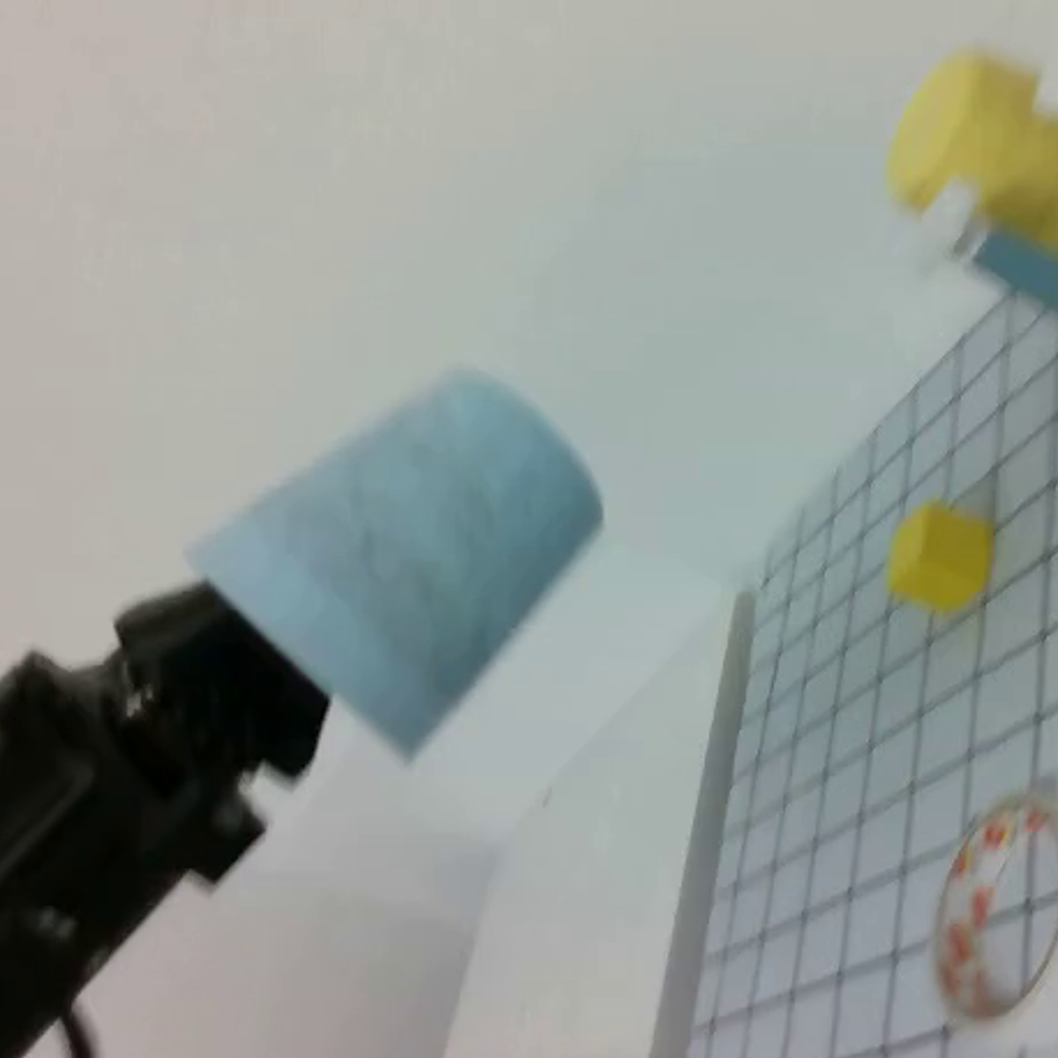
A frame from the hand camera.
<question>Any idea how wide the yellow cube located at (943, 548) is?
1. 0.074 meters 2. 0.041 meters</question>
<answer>2.</answer>
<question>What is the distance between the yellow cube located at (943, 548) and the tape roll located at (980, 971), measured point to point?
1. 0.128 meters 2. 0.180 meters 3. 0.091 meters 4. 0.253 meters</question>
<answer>2.</answer>
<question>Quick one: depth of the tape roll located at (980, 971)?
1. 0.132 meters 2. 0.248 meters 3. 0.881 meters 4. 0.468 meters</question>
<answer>4.</answer>
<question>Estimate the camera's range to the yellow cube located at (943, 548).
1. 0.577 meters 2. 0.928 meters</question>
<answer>1.</answer>
